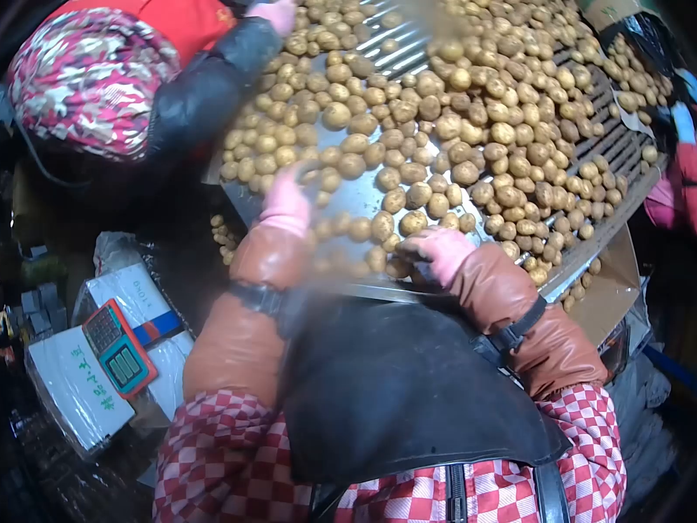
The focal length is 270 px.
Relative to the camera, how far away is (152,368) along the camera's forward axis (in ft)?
1.709

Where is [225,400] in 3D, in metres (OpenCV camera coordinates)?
(-0.127, 0.146, 0.231)

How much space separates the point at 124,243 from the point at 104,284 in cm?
45.6

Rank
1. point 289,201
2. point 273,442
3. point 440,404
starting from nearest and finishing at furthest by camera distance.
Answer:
point 273,442 < point 440,404 < point 289,201

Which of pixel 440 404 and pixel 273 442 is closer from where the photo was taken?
pixel 273 442

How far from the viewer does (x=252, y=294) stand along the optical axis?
1.107ft

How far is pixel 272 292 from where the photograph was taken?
355mm

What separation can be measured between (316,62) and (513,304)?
614 millimetres

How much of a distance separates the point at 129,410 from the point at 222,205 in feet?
2.809

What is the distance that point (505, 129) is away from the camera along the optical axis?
39.6 centimetres

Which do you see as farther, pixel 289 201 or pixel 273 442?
pixel 289 201

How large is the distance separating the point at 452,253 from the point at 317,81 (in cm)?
42.7

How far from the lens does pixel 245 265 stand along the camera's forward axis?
1.125 ft

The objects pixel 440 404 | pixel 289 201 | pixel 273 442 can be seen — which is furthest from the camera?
pixel 289 201

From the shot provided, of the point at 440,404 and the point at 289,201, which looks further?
the point at 289,201

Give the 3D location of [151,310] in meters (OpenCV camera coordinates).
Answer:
(-0.700, 0.177, 0.756)

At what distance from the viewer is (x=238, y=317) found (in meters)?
0.324

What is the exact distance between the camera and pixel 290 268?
1.169ft

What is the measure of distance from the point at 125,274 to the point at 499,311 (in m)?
1.073

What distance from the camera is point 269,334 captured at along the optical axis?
0.342 m

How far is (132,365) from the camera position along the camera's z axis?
0.490m

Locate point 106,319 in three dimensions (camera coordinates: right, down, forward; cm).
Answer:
(-65.5, 15.8, 48.9)

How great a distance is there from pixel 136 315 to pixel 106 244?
479mm
